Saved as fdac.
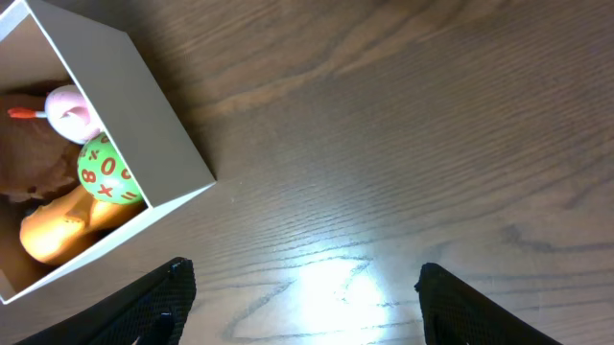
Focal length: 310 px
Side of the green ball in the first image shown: left.
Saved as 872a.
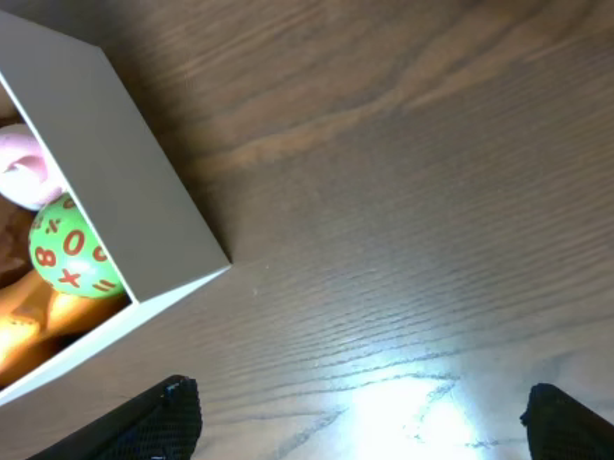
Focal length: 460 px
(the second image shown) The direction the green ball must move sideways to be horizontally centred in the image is right.
